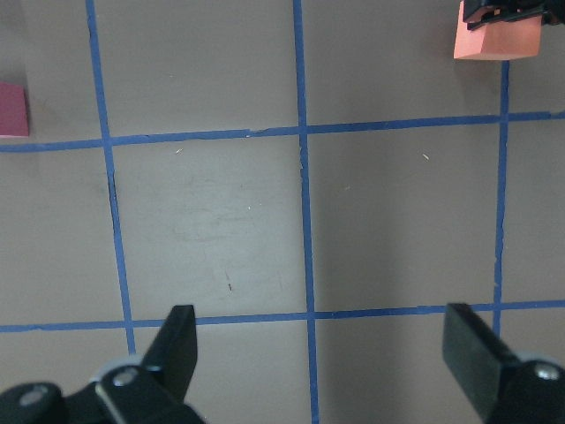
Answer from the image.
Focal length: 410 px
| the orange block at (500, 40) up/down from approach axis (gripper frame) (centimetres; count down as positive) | -15.4 |
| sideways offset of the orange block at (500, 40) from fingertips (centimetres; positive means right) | 19.4 |
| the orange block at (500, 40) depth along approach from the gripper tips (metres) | 0.297 |
